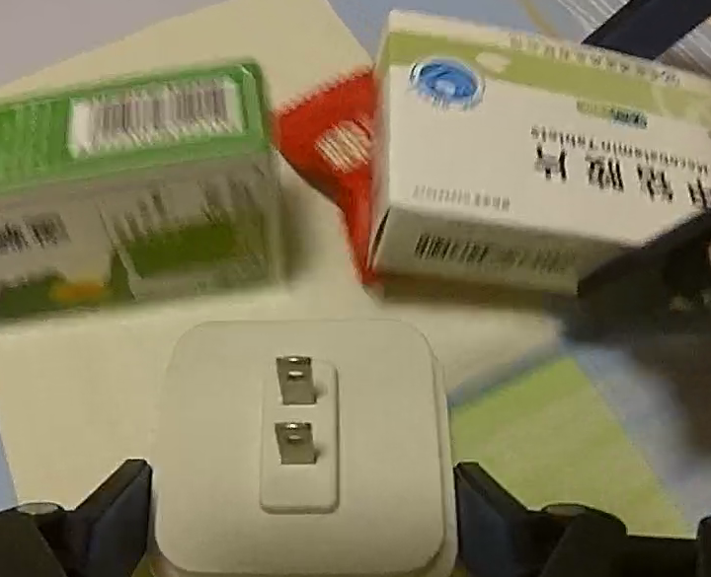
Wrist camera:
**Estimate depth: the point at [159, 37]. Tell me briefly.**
Depth: 23.8 cm.

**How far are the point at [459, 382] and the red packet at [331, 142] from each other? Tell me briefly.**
About 7.6 cm apart.

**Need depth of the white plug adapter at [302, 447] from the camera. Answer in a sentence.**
It's 12.2 cm away.

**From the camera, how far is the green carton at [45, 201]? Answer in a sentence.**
The camera is 14.5 cm from the green carton at [45, 201].

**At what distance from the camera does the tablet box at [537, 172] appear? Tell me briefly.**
About 15.8 cm from the camera.

